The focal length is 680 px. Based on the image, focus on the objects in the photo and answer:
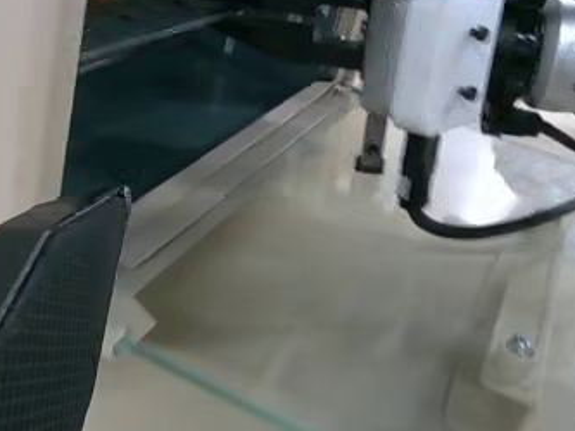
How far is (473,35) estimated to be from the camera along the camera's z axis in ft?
0.763

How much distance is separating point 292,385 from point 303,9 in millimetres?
152

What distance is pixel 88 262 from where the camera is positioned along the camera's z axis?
0.279ft

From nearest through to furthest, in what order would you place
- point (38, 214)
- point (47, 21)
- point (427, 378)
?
point (38, 214)
point (47, 21)
point (427, 378)

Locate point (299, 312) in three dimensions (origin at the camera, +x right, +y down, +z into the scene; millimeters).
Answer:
(5, 40, 288)

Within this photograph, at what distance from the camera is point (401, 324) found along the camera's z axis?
0.296 meters

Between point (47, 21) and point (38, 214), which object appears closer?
point (38, 214)

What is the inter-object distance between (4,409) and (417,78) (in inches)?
7.69

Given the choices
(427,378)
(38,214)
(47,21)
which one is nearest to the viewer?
(38,214)

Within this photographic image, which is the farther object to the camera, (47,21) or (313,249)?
(313,249)

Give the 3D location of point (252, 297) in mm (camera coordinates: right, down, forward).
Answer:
(-14, 34, 288)

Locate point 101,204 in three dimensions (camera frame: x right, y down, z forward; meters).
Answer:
(-0.025, -0.002, 0.093)

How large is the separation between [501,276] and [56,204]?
0.283 meters

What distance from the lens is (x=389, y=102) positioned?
0.240 meters

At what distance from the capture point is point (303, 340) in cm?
27.5

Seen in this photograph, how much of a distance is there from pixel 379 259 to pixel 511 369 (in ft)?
0.265

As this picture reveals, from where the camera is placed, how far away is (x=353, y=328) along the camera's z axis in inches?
11.37

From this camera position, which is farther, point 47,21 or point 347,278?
point 347,278

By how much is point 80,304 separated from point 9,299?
0.050 feet

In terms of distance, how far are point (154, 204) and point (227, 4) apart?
90 mm

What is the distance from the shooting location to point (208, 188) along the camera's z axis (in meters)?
0.299

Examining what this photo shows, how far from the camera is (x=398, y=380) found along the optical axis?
268mm

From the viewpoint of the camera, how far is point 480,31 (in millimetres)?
233
